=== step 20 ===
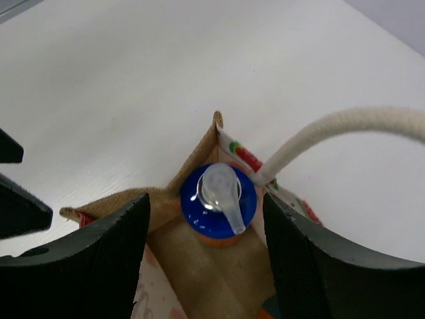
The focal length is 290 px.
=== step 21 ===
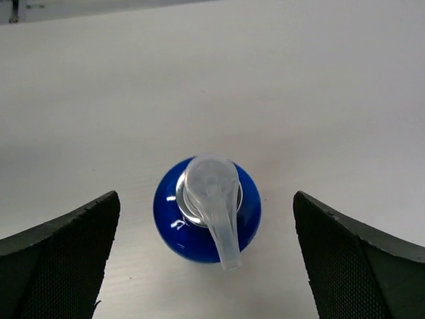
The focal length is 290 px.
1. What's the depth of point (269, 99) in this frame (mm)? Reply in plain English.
Roughly 316 mm.
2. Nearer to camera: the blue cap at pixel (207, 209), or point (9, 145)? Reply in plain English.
I'd say the blue cap at pixel (207, 209).
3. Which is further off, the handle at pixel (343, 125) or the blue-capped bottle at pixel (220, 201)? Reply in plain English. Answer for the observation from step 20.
The blue-capped bottle sits farther back.
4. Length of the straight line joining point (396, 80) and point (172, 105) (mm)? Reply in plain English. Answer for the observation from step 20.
Best guess: 317 mm.
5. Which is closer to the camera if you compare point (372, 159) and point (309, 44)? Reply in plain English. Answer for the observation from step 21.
Point (372, 159), it seems.
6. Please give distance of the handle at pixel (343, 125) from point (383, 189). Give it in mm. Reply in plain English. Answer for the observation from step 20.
About 277 mm.
